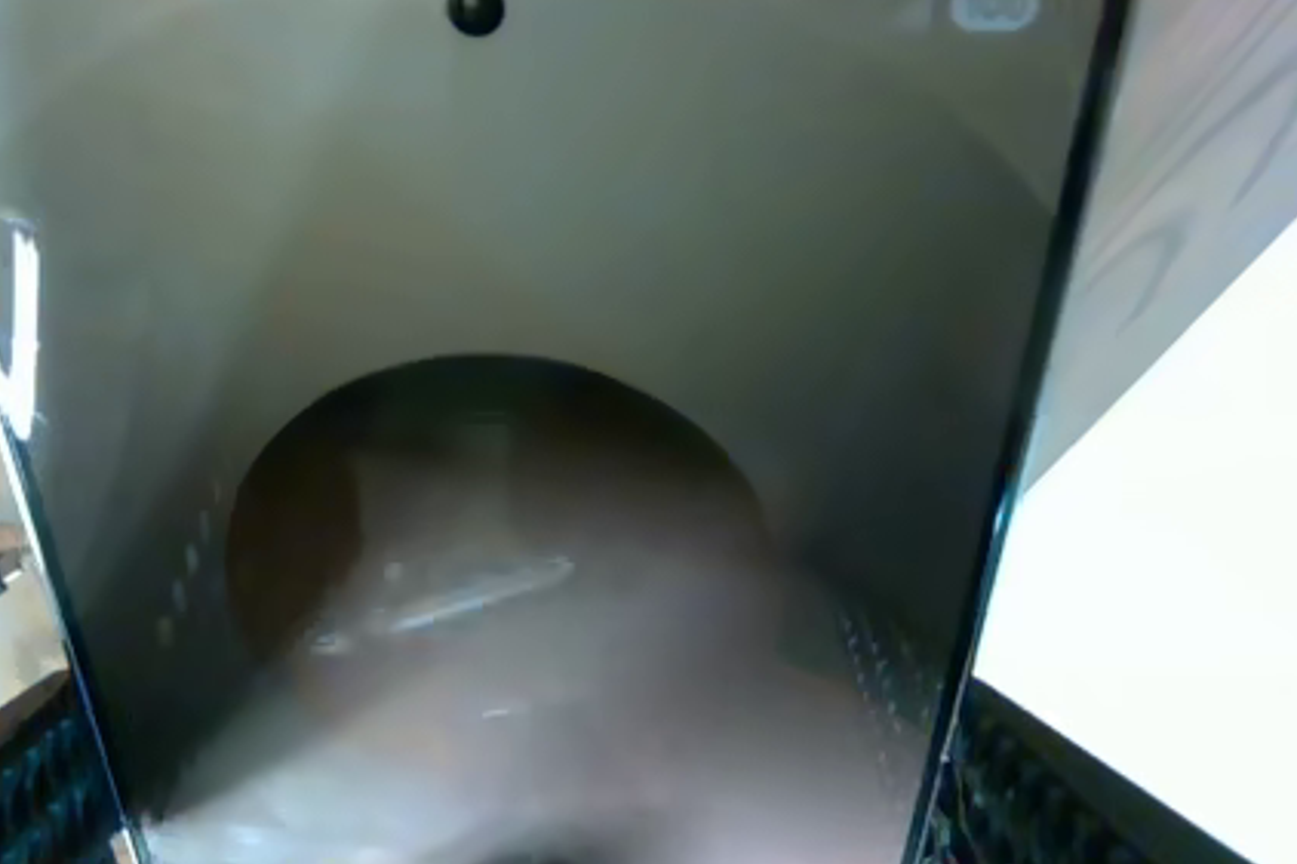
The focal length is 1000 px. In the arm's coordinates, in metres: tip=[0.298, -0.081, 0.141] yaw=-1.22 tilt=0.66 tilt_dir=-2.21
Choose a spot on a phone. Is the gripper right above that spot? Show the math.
Phone: pixel (505, 259)
Where the gripper would land: (526, 725)
Gap right in the picture ≈ 0.009 m (as if seen from straight overhead; perspective puts the point's pixel left of the landing spot)
Gap up in the picture ≈ 0.038 m
Picture right, in the arm's axes = (cos(yaw), sin(yaw)) = (cos(-1.22), sin(-1.22)) = (0.344, -0.939)
Picture up, in the arm's axes = (-sin(yaw), cos(yaw)) = (0.939, 0.344)
Move = gap right × picture right + gap up × picture up = 0.009 × (0.344, -0.939) + 0.038 × (0.939, 0.344) = (0.039, 0.005) m
Target = tip + move = (0.298, -0.081) + (0.039, 0.005) = (0.337, -0.076) m
Distance to move = √(0.039² + 0.005²) = 0.039 m
Lined up (within 0.02 m)? 0.039 ≥ 0.02, so no
